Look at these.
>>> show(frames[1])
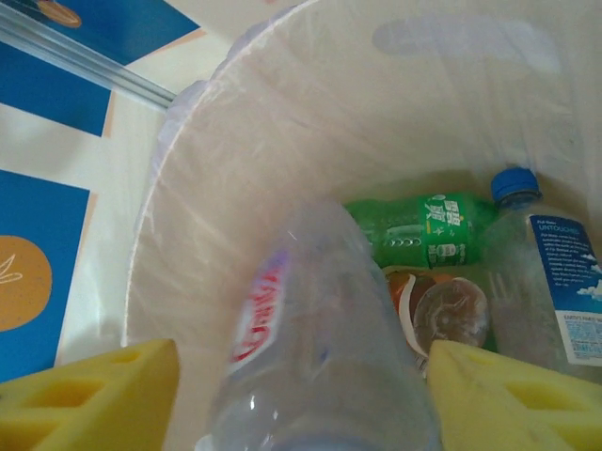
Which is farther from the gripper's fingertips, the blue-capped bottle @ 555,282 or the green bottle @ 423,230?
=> the green bottle
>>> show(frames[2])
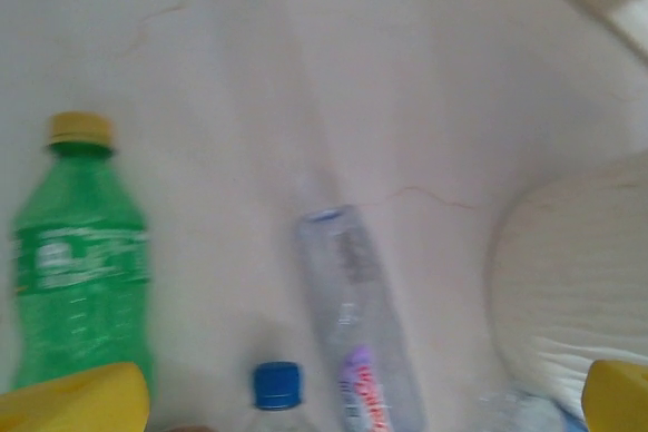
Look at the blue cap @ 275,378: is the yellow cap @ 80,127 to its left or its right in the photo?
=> left
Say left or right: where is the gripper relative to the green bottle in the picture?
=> right
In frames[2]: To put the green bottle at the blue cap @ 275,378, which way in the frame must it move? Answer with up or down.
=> down
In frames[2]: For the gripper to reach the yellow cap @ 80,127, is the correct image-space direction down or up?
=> up
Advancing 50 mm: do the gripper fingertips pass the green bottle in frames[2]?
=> nope
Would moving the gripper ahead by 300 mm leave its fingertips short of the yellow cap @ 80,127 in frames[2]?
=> nope
